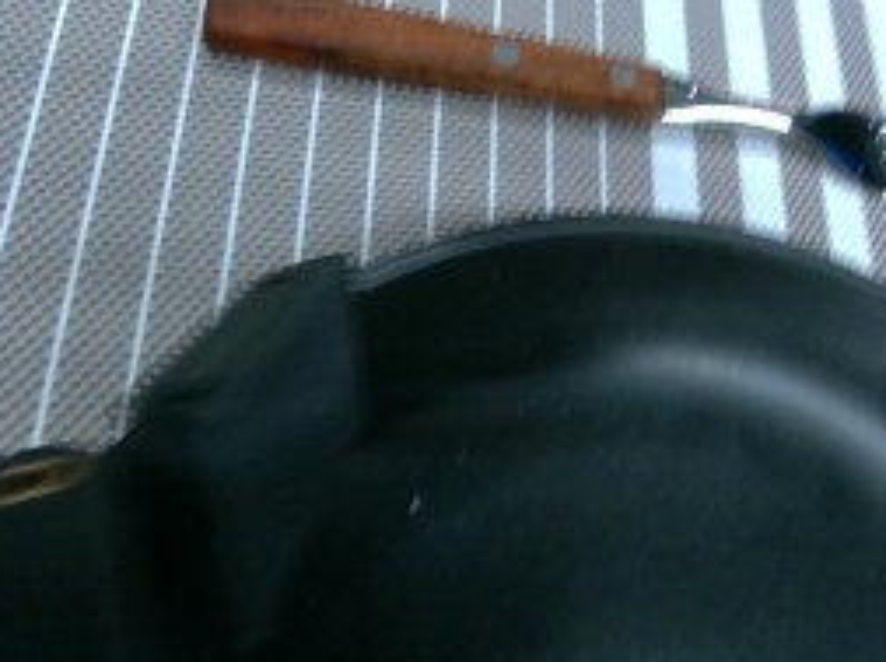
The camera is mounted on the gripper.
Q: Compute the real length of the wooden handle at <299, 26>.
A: about 10 centimeters
